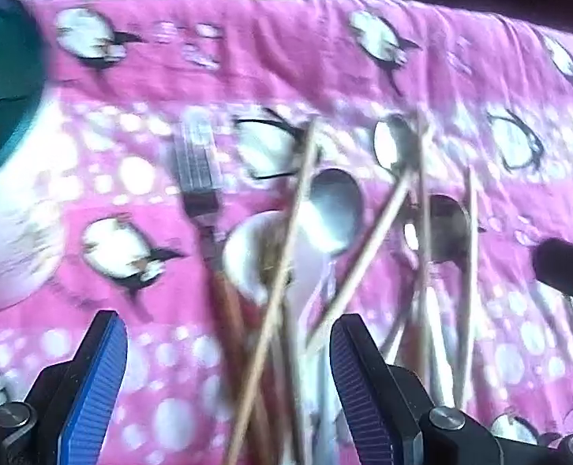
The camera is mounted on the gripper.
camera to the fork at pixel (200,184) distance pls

around 10.8 in

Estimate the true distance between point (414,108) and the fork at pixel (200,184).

around 6.4 in

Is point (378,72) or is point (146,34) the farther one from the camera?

point (378,72)

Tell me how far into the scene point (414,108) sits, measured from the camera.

around 13.0 in

